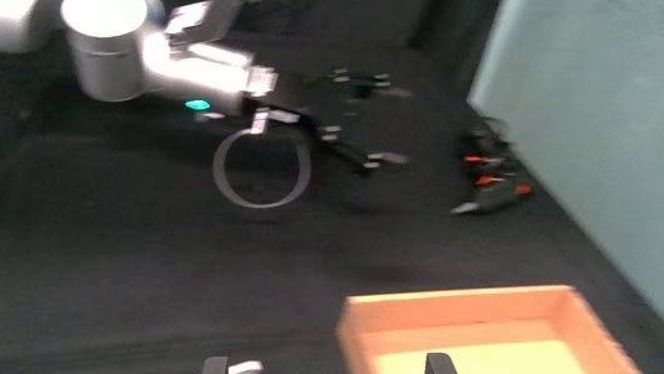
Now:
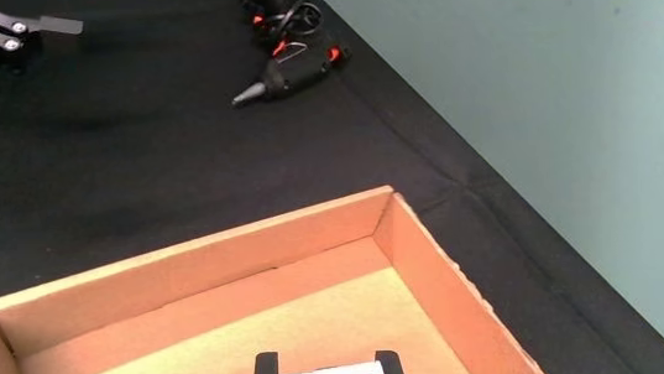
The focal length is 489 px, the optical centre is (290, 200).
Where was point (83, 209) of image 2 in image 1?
[368, 262]
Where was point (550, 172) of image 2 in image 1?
out of view
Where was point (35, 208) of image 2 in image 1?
[342, 255]
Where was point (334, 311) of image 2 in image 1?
[522, 358]
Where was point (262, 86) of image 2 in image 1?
[475, 205]
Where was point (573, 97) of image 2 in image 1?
out of view
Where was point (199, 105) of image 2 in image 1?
[430, 210]
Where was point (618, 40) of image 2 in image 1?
out of view
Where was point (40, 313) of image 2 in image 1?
[370, 311]
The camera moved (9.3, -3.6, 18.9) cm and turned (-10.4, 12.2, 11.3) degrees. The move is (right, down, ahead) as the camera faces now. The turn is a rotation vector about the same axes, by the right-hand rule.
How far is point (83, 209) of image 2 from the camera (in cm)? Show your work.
Same point in image 1: (368, 262)
Lens distortion: small
With the camera's turn undone = (368, 262) rotated by (10.4, -12.2, -11.3) degrees = (265, 167)
Disparity in x = 265 - 83 = 182 px
Pixels from centre = 265 - 290 = -25 px
Depth = (focal length * move right - pixels from centre * move ahead) / disparity = (489 * 9.3 - (-25) * 18.9) / 182 = (4547.7 - (-472.5)) / 182 = 5020.2 / 182 = 27.6 cm
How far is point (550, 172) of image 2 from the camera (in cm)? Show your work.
Same point in image 1: out of view, so can't triangulate
Depth ~ 62.1 cm
